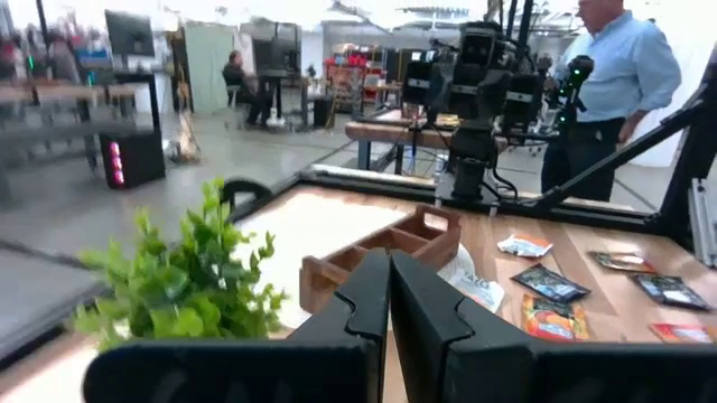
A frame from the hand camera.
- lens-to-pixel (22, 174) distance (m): 3.60
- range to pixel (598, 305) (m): 0.44
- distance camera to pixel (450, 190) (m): 0.77
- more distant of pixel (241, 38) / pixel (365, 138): pixel (241, 38)
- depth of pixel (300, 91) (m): 4.73
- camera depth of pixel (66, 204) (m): 3.06
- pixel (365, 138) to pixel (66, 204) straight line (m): 2.86
